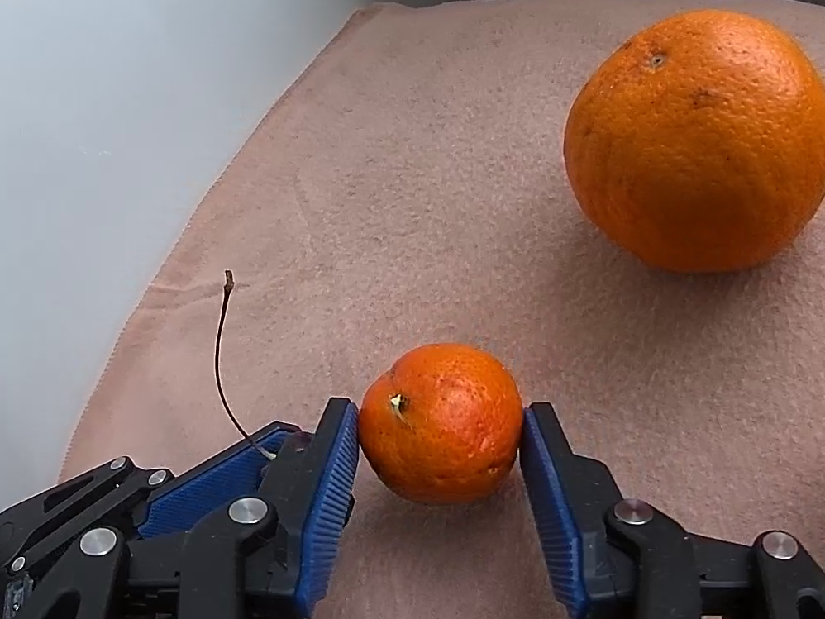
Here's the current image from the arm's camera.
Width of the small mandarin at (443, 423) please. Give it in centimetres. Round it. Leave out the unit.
4
